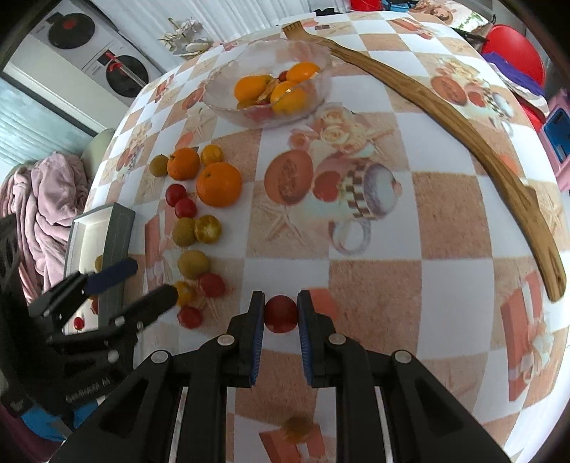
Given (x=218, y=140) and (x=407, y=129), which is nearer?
(x=407, y=129)

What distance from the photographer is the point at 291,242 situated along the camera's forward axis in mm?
157

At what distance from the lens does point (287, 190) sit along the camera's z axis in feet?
0.552

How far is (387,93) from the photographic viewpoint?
0.514ft

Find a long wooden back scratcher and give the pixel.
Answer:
(463, 132)

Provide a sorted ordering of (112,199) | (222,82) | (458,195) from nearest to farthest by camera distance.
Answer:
(458,195)
(222,82)
(112,199)

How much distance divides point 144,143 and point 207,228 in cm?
26.3

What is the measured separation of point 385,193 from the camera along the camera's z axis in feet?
0.460

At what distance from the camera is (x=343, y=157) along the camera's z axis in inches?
6.22

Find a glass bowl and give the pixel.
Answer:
(228, 93)

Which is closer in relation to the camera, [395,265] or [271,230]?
[395,265]

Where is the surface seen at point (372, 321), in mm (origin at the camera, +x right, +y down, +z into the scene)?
(59, 49, 124)

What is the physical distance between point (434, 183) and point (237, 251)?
161 millimetres

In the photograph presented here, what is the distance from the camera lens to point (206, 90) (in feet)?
0.567

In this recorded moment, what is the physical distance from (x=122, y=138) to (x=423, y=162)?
1.705 ft

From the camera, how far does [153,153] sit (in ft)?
0.871

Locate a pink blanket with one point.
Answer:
[46, 199]

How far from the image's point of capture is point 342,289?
0.136 metres

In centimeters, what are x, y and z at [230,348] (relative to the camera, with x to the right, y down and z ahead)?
(-1.8, 3.8, 7.1)

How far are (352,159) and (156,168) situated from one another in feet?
0.698

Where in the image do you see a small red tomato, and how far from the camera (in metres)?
(280,314), 0.115 metres
